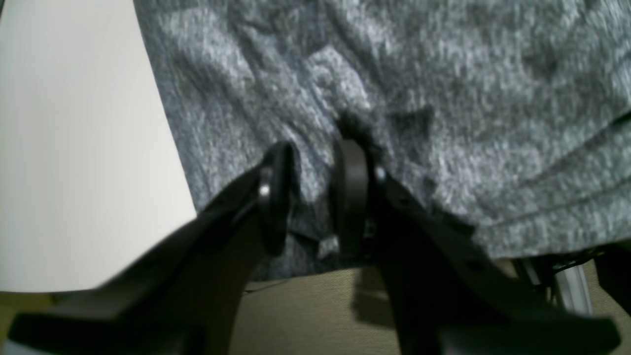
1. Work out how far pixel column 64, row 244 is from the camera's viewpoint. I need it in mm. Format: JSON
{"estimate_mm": 216}
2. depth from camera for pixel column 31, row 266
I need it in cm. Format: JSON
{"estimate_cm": 24.5}
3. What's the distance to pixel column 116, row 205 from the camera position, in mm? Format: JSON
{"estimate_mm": 183}
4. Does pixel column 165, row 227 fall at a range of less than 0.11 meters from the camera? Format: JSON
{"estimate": false}
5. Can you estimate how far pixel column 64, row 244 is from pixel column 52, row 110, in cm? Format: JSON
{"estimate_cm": 10.9}
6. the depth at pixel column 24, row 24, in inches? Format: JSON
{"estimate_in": 9.0}
